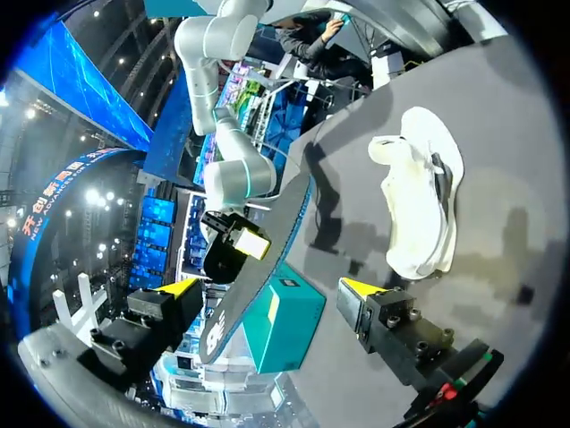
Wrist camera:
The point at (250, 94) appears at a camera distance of 230 centimeters.
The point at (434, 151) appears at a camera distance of 20 centimeters.
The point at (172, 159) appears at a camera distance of 204 centimeters.
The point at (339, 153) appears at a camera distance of 56 centimeters.
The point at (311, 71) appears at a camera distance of 140 centimeters.
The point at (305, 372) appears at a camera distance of 44 centimeters.
